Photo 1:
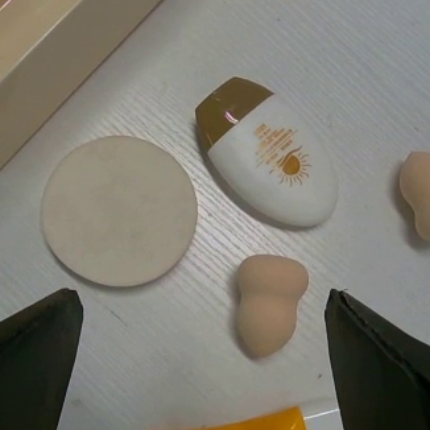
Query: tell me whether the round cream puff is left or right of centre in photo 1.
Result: left
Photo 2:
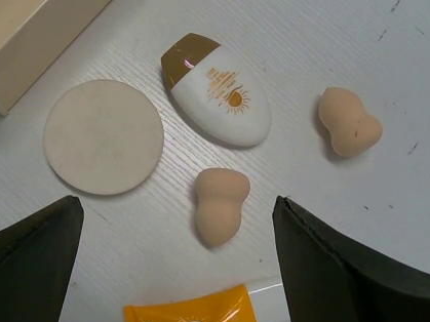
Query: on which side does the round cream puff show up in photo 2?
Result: left
